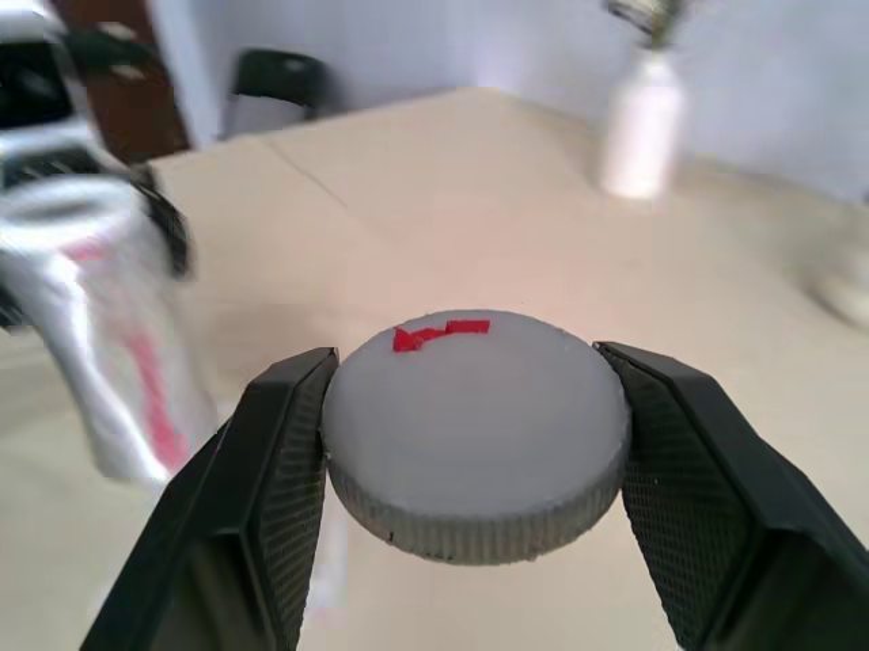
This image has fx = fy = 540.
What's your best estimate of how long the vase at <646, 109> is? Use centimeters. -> 14.5
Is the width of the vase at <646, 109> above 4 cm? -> yep
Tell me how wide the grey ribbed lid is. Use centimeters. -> 4.6
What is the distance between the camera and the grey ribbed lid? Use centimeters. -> 7.6
